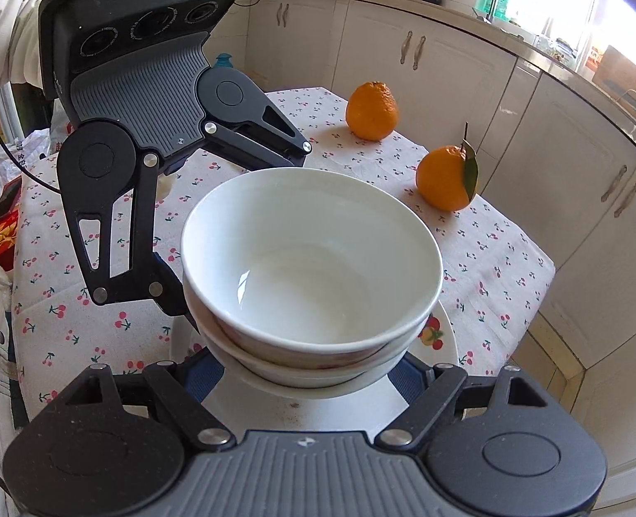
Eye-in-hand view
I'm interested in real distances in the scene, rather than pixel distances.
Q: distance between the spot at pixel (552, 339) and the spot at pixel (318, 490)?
Estimated: 1228 mm.
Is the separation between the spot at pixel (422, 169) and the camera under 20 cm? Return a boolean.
false
